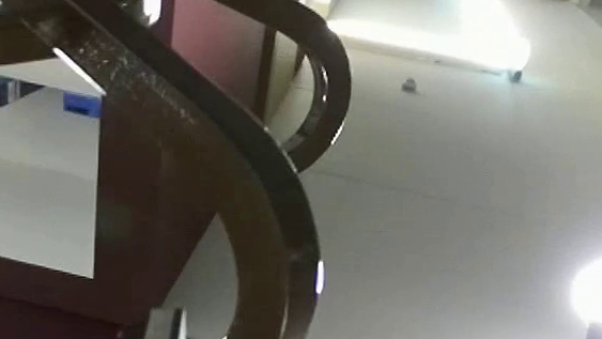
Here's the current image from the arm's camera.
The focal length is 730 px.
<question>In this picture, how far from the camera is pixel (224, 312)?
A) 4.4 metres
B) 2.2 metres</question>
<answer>B</answer>
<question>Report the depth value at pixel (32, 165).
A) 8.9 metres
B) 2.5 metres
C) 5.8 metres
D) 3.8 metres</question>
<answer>B</answer>
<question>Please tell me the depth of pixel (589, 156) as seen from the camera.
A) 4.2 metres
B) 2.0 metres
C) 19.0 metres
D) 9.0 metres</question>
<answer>A</answer>
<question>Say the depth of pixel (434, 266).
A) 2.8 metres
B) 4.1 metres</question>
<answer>A</answer>
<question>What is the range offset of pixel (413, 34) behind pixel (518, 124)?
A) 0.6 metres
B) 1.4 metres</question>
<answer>B</answer>
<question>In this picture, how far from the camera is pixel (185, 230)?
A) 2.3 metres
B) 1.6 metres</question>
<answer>A</answer>
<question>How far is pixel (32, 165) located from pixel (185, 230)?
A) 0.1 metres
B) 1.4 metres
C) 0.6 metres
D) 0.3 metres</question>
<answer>C</answer>
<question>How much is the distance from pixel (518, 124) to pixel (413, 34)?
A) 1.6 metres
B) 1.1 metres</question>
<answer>A</answer>
